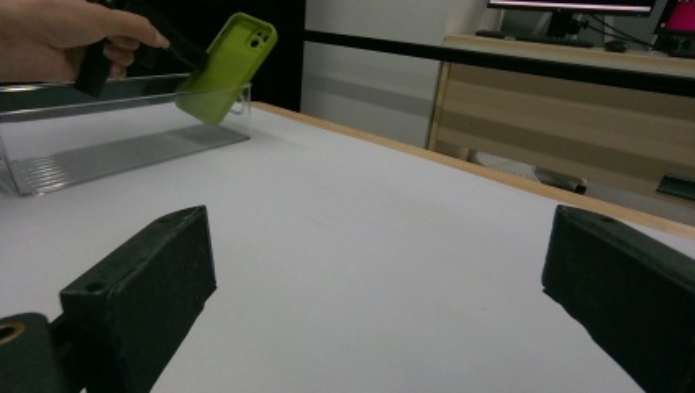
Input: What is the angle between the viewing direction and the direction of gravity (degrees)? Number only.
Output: 63
